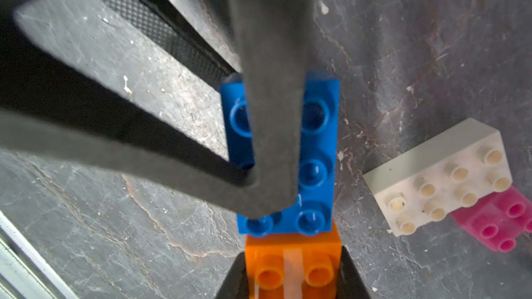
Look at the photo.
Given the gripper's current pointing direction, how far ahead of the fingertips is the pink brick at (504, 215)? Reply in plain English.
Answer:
To be level with the pink brick at (504, 215), the gripper must still advance 3.4 centimetres.
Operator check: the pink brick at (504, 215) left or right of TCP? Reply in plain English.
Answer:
Relative to the end effector, the pink brick at (504, 215) falls on the right.
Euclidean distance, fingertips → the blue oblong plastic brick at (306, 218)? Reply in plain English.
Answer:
Distance from the claw tips to the blue oblong plastic brick at (306, 218) is estimated at 3.4 centimetres.
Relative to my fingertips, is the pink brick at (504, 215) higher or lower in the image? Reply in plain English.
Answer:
In the image, the pink brick at (504, 215) appears higher than the fingertips.
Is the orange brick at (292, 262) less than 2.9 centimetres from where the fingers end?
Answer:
Yes.
